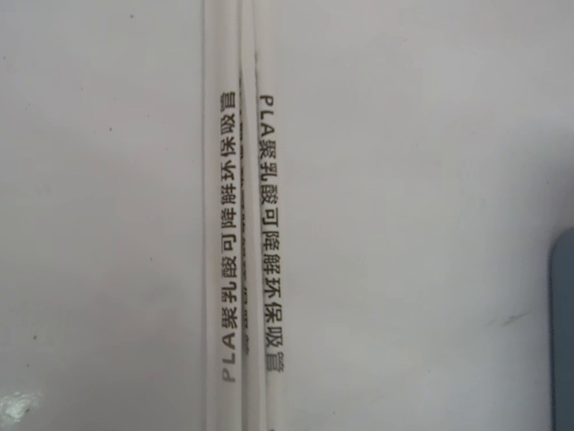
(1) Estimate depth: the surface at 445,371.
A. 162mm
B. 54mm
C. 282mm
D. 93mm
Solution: A
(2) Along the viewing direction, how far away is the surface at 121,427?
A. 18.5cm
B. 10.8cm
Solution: B
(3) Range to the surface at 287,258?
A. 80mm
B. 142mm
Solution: B
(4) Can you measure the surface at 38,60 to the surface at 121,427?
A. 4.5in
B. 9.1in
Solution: A
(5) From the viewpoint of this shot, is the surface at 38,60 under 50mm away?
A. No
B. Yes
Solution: A
